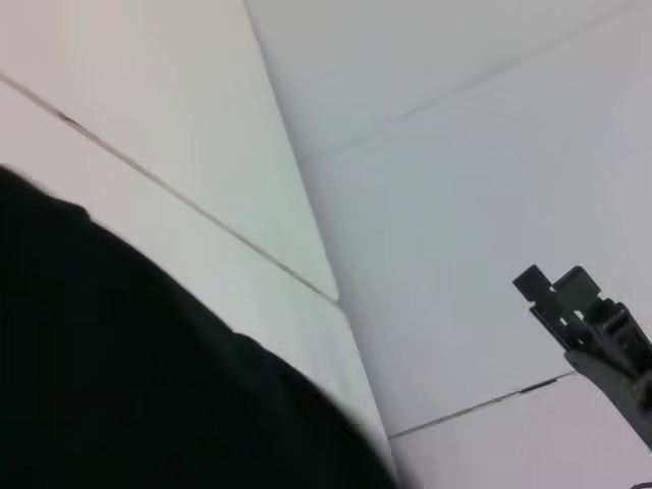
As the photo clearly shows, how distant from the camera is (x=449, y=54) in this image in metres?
0.81

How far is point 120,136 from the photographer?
39.4 centimetres

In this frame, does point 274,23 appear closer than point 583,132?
No

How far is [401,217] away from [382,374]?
0.20 m

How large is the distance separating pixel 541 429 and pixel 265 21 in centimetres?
66.2

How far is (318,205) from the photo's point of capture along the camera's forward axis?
2.703 feet

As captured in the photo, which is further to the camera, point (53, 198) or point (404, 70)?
point (404, 70)

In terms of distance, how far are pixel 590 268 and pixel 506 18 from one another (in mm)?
333

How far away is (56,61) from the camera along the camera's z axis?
14.05 inches

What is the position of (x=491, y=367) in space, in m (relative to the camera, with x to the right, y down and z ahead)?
(0.195, 0.135, 0.704)

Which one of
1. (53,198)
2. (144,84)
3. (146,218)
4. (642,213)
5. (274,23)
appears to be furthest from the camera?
(274,23)

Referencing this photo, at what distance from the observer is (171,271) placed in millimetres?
380

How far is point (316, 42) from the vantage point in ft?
2.89

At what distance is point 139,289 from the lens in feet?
1.07

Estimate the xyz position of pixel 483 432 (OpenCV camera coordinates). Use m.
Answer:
(0.182, 0.205, 0.692)

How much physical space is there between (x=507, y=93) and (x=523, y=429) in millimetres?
398

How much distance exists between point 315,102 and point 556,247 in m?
0.37

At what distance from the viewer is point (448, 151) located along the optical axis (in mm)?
779

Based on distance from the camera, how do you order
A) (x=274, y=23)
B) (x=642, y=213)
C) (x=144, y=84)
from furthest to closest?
1. (x=274, y=23)
2. (x=642, y=213)
3. (x=144, y=84)

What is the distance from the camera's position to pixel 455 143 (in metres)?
0.78

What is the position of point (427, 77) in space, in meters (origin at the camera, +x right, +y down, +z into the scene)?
(0.141, -0.222, 0.811)

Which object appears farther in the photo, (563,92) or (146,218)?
(563,92)

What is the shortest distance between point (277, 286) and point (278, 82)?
42.7 centimetres
